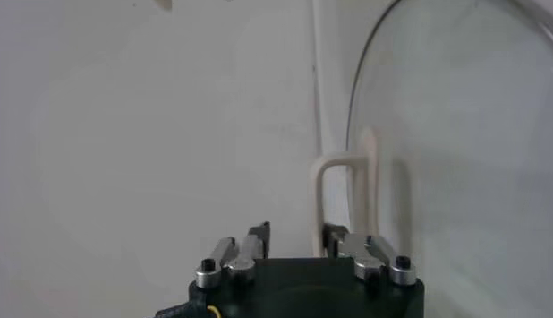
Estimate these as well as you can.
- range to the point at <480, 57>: 13.8 centimetres
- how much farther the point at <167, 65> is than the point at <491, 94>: 40.9 centimetres
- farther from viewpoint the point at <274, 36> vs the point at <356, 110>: the point at <274, 36>
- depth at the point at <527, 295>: 12.2 centimetres
